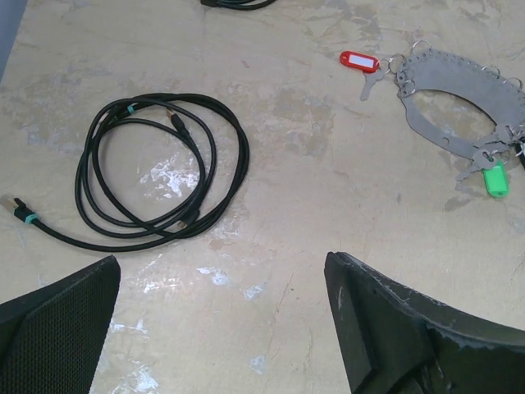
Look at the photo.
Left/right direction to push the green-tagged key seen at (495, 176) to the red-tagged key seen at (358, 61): left.
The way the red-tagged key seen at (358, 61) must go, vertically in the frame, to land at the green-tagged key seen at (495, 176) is down.
